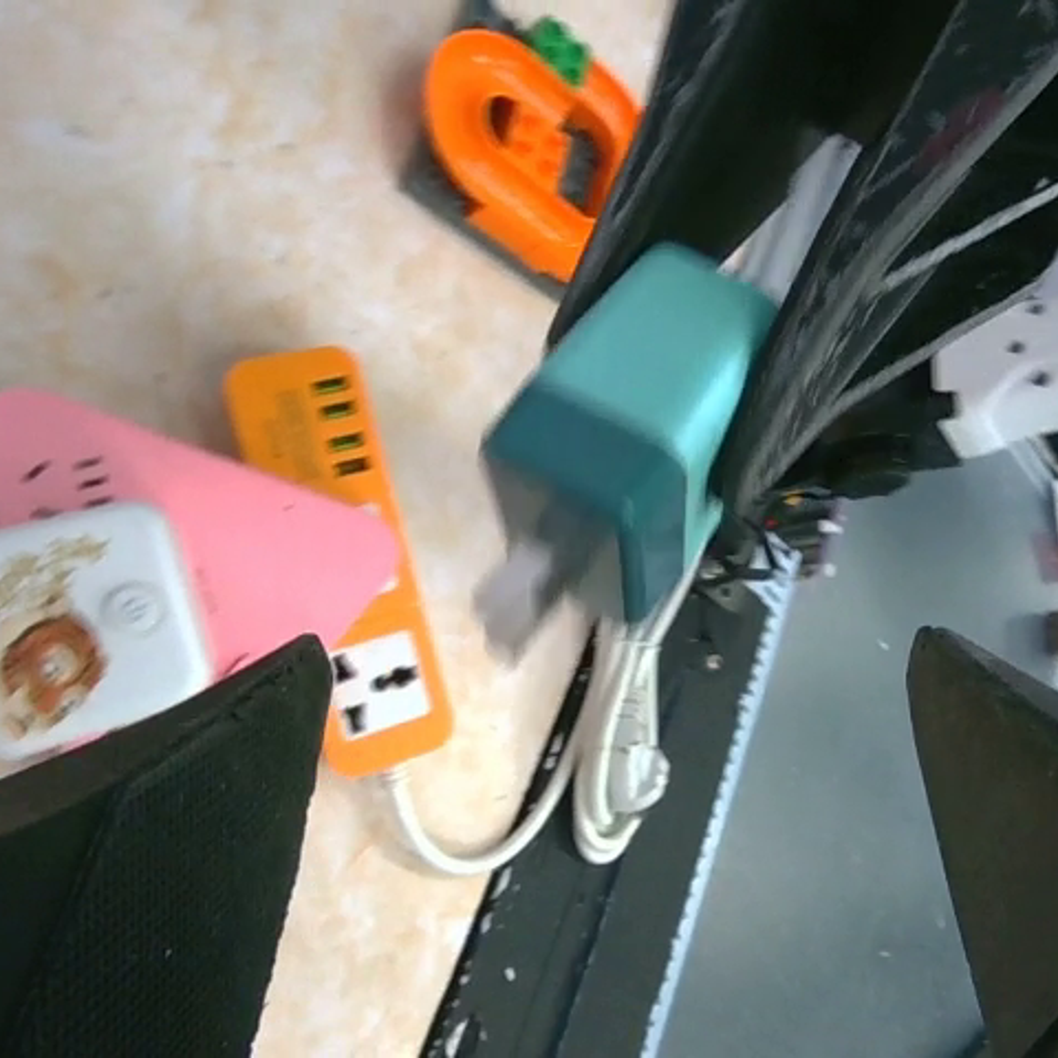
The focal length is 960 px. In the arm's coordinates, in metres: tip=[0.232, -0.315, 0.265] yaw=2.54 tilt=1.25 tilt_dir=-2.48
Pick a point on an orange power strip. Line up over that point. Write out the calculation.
Orange power strip: pixel (296, 391)
Going straight down, the gripper lands at: (134, 721)
Gap right in the picture ~ 0.029 m
Gap up in the picture ~ 0.120 m
Picture right, in the arm's axes = (cos(yaw), sin(yaw)) = (cos(2.54), sin(2.54)) = (-0.824, 0.566)
Picture up, in the arm's axes = (-sin(yaw), cos(yaw)) = (-0.566, -0.824)
Move = gap right * picture right + gap up * picture up = 0.029 * (-0.824, 0.566) + 0.120 * (-0.566, -0.824) = (-0.092, -0.082) m
New position = tip + move = (0.232, -0.315) + (-0.092, -0.082) = (0.140, -0.397) m
Length of the move = sqrt((-0.092)**2 + (-0.082)**2) = 0.123 m
Lined up before moving (within 0.02 m)? 0.123 >= 0.02, so no
